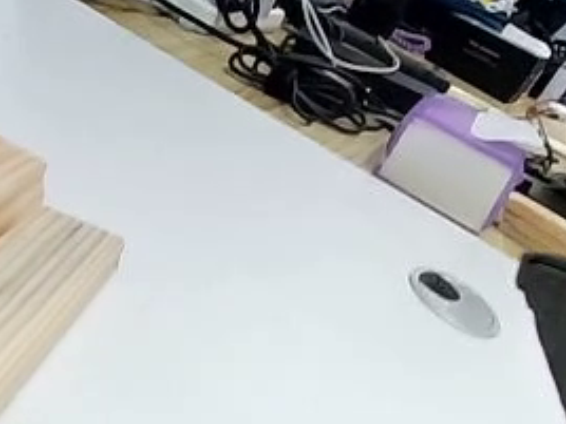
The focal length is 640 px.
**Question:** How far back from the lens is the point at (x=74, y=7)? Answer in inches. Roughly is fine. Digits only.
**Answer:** 20

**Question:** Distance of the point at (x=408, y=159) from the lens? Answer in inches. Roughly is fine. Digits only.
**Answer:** 21

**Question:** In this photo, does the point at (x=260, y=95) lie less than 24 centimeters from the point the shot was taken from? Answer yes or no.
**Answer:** no

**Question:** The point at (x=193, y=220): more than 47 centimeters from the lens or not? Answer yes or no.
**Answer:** no

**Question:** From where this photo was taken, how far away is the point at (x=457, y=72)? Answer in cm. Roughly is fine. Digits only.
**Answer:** 127

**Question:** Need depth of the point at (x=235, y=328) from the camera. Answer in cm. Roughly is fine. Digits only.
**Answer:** 27

